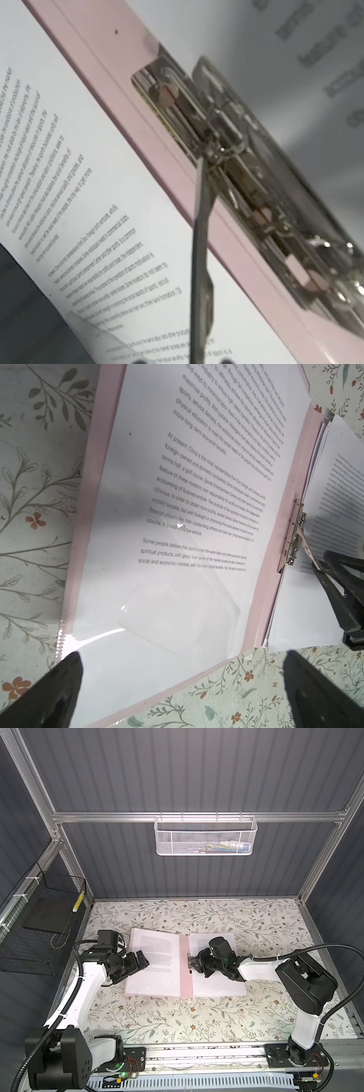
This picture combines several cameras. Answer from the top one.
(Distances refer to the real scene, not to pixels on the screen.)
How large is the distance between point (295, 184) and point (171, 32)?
0.05 meters

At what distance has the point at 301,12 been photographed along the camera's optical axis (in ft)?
0.23

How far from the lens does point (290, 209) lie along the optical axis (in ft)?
0.34

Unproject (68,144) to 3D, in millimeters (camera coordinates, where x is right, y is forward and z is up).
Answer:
(-49, 176, 16)

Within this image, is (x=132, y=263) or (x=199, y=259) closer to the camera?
(x=199, y=259)

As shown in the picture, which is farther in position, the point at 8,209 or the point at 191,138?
the point at 8,209

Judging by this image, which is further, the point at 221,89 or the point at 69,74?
the point at 69,74

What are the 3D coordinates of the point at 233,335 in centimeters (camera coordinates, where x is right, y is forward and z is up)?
(2.1, 17.4, -5.9)

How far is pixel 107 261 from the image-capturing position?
212 mm

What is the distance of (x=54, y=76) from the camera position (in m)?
0.16

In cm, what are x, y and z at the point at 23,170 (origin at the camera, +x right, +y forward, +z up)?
(-8.8, 22.7, 0.7)

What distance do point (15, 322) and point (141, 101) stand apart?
56.1 centimetres

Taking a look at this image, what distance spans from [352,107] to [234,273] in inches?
3.83

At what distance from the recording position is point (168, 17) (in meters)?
0.10

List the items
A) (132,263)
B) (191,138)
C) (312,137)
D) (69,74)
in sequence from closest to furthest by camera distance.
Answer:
(312,137) < (191,138) < (69,74) < (132,263)

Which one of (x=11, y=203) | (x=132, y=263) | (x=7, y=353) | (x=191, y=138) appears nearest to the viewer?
(x=191, y=138)

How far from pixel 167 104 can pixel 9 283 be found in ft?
1.88

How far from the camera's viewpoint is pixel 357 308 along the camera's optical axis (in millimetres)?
113

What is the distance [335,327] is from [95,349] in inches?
9.18

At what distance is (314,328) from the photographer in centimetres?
13.9

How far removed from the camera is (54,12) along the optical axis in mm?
144

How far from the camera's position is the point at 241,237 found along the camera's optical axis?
140mm
